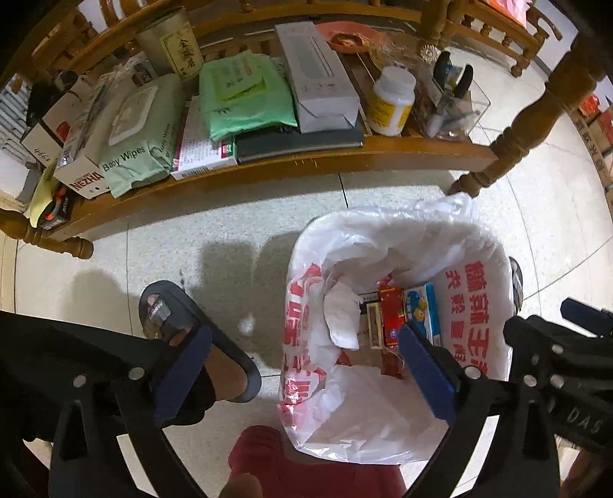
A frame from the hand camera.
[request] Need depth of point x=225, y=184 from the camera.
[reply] approximately 283mm
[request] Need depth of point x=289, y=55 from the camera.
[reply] approximately 215mm
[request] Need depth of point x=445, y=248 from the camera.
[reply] approximately 216mm
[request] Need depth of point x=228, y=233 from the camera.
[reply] approximately 427mm
